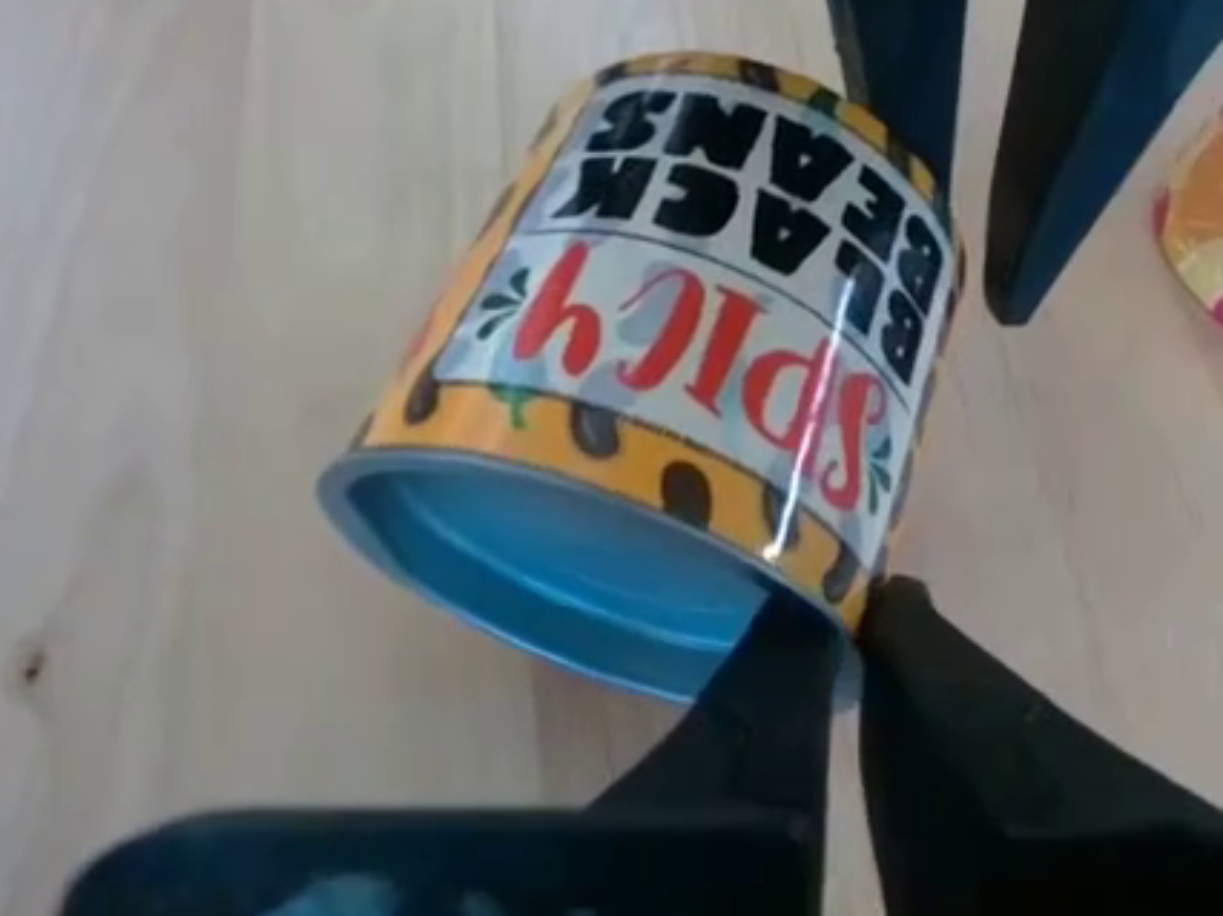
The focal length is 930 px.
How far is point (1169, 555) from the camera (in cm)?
17.4
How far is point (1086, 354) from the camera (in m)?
0.19
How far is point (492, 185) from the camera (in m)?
0.18
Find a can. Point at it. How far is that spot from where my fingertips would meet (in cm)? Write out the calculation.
Where the fingertips would meet: pixel (837, 635), depth ≈ 10.9 cm
Can: pixel (621, 469), depth ≈ 8.2 cm
Forward = object depth - fingertip depth = 8.2 - 10.9 = -2.7 cm
Right of the fingertips ≈ -2.2 cm
Down from the fingertips ≈ -1.9 cm
Distance = √(forward² + right² + down²) = √((-2.7)² + (-2.2)² + (-1.9)²) = 4.0 cm
